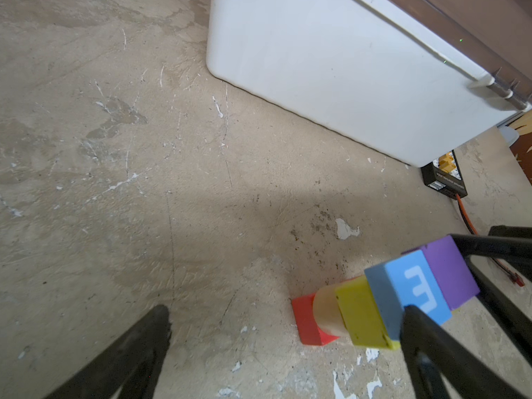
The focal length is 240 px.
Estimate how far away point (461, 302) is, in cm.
11.5
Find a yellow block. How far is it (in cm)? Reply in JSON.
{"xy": [360, 313], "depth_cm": 12.1}
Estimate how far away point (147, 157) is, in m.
0.19
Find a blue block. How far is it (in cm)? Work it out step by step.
Pixel: (402, 281)
Edges: (377, 306), (437, 284)
Apparent size = √((437 − 377)² + (306 − 284)²) = 64 px
Physical size ≈ 3.0 cm
Depth = focal length × physical size / apparent size = 240 × 3.0 / 64 = 11.2 cm
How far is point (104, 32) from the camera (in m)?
0.22
